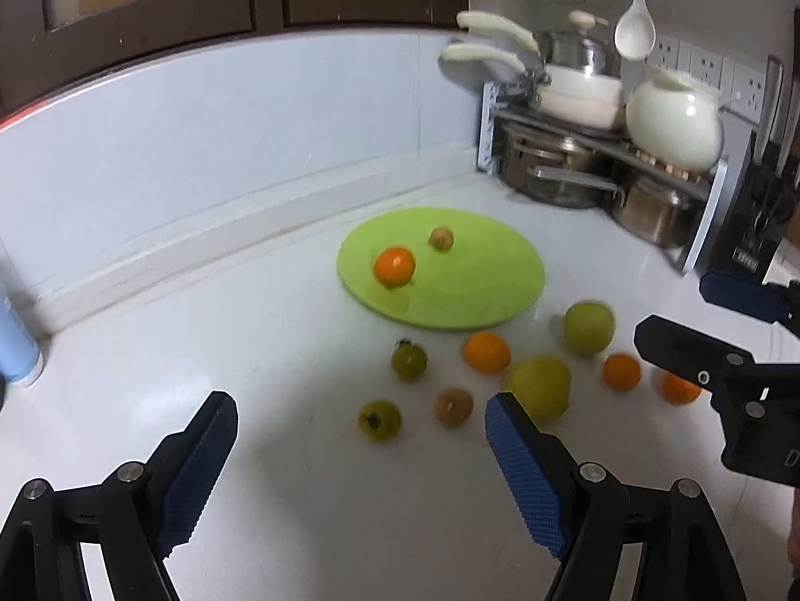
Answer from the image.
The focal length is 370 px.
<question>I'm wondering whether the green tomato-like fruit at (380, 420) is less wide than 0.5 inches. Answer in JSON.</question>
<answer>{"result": false}</answer>
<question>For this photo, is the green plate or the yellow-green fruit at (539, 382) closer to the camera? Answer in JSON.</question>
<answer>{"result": "yellow-green fruit"}</answer>
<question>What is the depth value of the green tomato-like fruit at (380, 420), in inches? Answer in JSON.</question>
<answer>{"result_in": 9.2}</answer>
